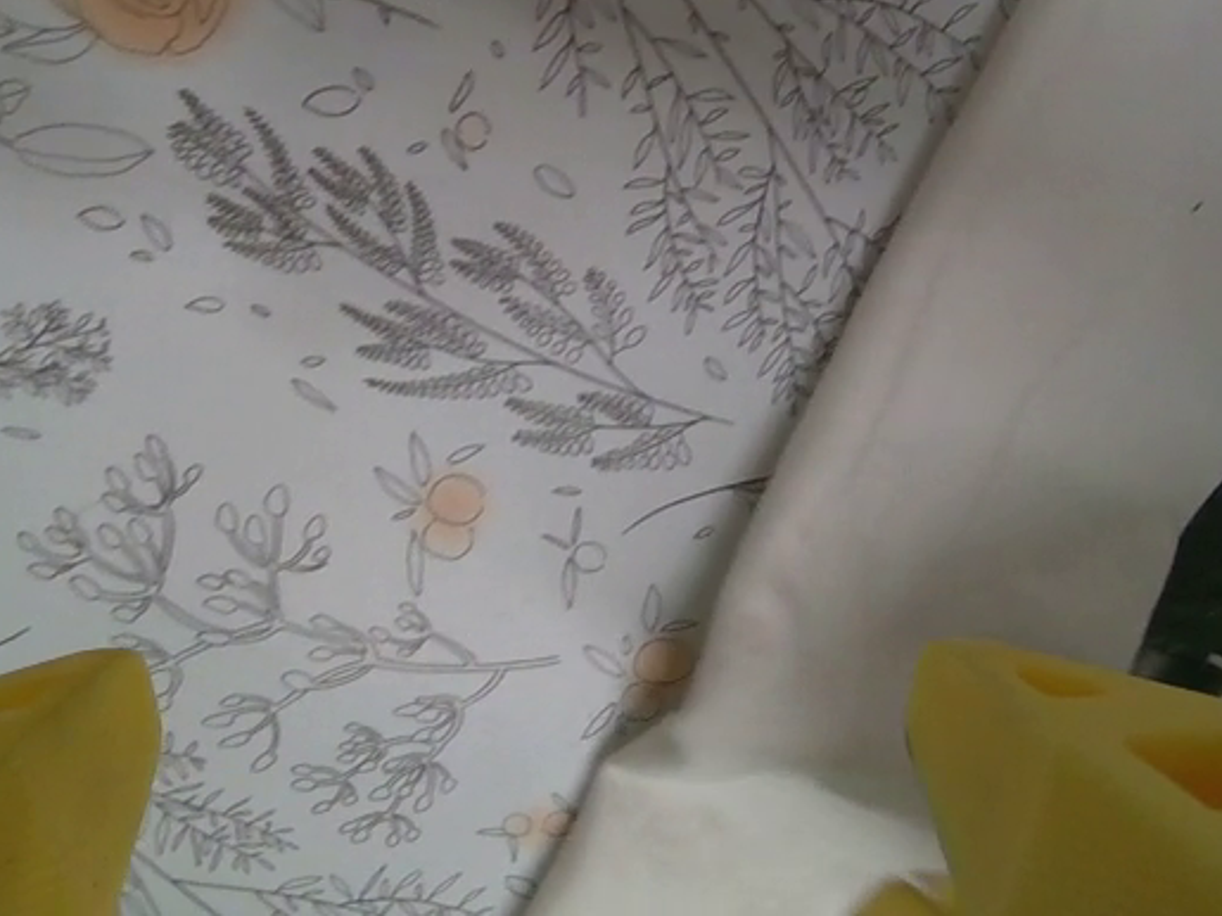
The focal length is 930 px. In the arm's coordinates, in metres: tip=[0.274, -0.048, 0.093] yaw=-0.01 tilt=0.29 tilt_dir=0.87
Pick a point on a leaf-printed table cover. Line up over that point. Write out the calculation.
Leaf-printed table cover: at (323, 210)
Spot straight below the gripper: (450, 438)
Gap right in the picture: about -0.019 m
Gap up in the picture: about 0.042 m
Picture right, in the arm's axes = (cos(yaw), sin(yaw)) = (cos(-0.01), sin(-0.01)) = (1.000, -0.010)
Picture up, in the arm's axes = (-sin(yaw), cos(yaw)) = (0.010, 1.000)
Move = gap right * picture right + gap up * picture up = -0.019 * (1.000, -0.010) + 0.042 * (0.010, 1.000) = (-0.019, 0.042) m
New position = tip + move = (0.274, -0.048) + (-0.019, 0.042) = (0.255, -0.006) m
Length of the move = sqrt((-0.019)^2 + 0.042^2) = 0.046 m
Already lined up (within 0.02 m)? 0.046 >= 0.02, so no
